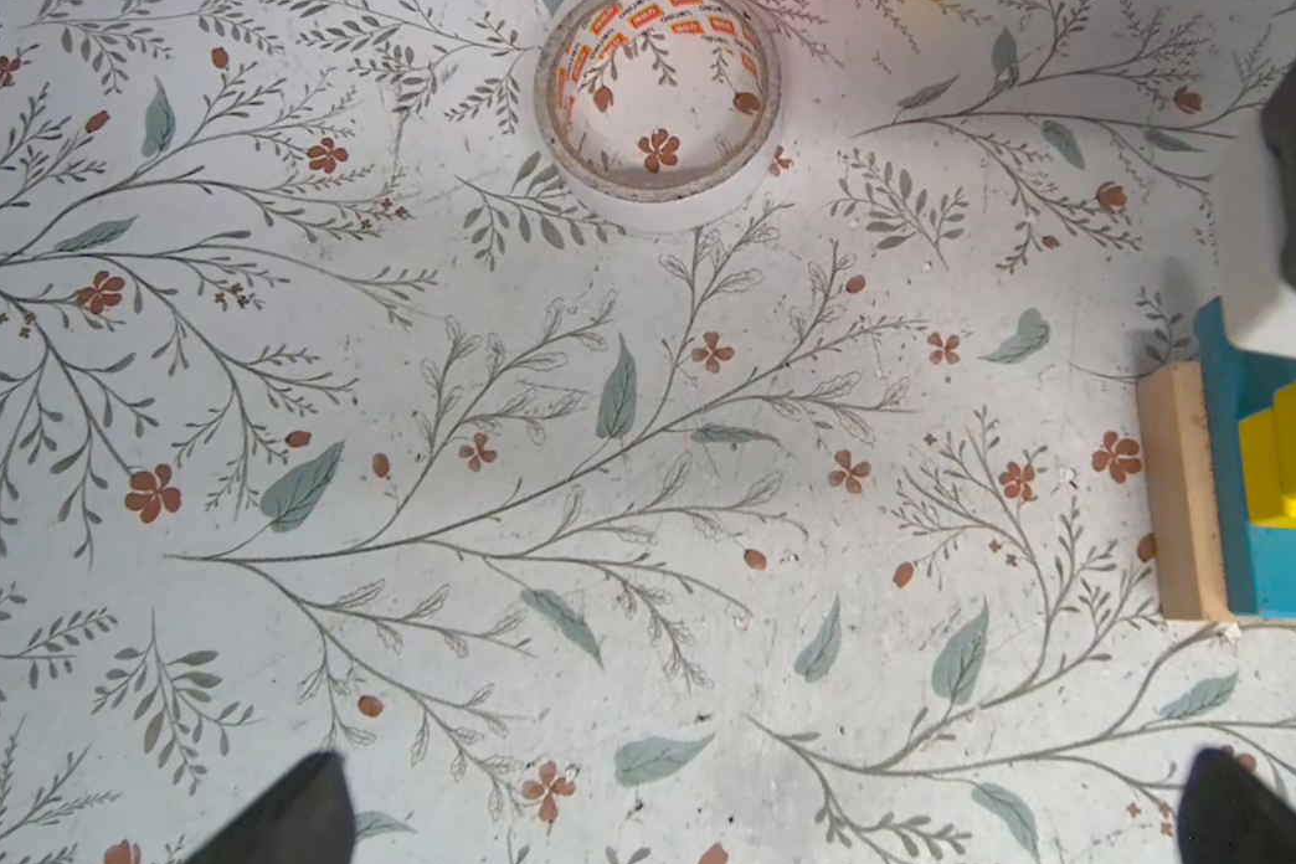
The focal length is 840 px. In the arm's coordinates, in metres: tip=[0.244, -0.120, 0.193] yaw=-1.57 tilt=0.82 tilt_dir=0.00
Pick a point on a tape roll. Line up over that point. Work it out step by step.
Tape roll: pixel (658, 97)
Going straight down, the gripper lands at: (753, 706)
Error right in the image ~ -0.036 m
Error up in the image ~ 0.209 m
Image right, in the arm's axes = (cos(yaw), sin(yaw)) = (cos(-1.57), sin(-1.57)) = (0.001, -1.000)
Image up, in the arm's axes = (-sin(yaw), cos(yaw)) = (1.000, 0.001)
Move = error right * image right + error up * image up = -0.036 * (0.001, -1.000) + 0.209 * (1.000, 0.001) = (0.209, 0.036) m
Target = tip + move = (0.244, -0.120) + (0.209, 0.036) = (0.453, -0.084) m
Length of the move = sqrt(0.209**2 + 0.036**2) = 0.212 m
Already lined up (within 0.02 m)? 0.212 >= 0.02, so no
